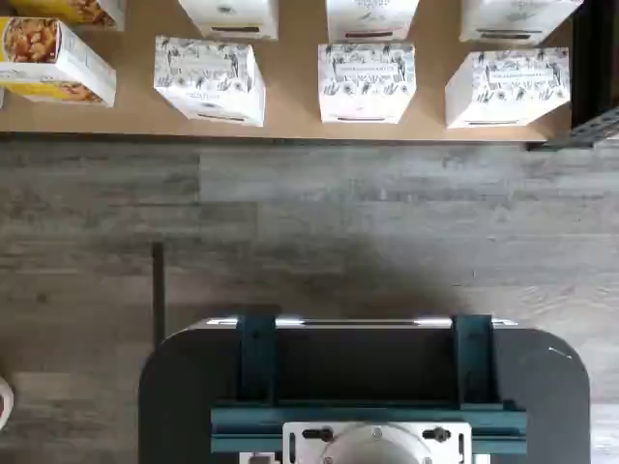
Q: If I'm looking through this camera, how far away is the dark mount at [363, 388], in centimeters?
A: The depth is 63.7 cm.
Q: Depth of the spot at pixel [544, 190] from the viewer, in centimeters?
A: Roughly 97.3 cm.
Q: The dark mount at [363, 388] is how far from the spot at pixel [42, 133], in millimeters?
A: I get 719 mm.
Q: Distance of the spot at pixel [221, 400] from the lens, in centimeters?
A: Around 64.2 cm.
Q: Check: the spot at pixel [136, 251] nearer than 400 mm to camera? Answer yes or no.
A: no
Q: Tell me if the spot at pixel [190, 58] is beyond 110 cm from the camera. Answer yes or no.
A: no
